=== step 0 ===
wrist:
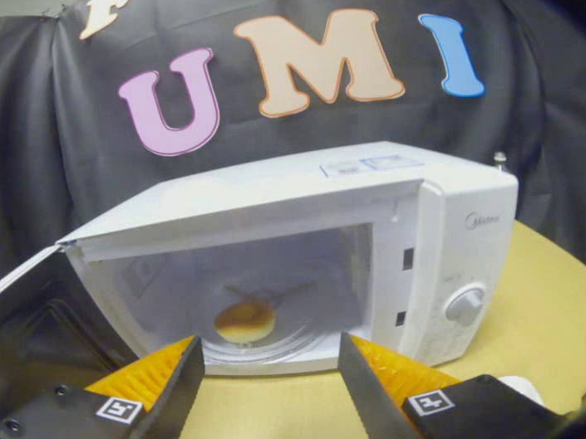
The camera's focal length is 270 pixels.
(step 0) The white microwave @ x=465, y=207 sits 158mm from the camera.
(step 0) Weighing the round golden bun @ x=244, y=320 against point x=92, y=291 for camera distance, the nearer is point x=92, y=291.
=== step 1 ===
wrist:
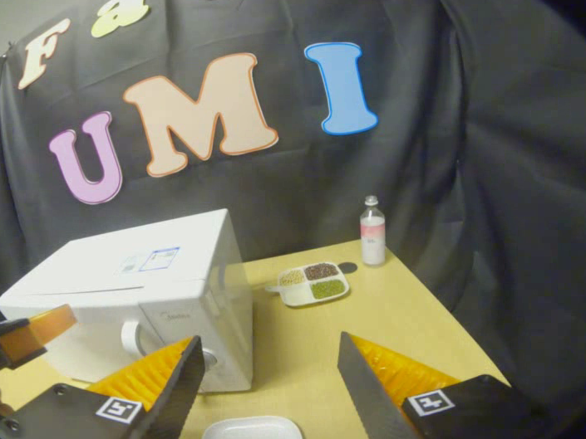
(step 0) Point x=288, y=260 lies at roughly 458mm from the camera.
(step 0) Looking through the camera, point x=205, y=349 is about 283mm away.
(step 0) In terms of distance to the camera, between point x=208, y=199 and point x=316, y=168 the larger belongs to point x=316, y=168.
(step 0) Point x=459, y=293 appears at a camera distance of 185mm.
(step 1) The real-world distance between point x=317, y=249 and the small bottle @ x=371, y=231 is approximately 221mm.
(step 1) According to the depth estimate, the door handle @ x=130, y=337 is 228mm from the camera.
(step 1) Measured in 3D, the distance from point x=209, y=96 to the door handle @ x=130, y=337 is 624mm.
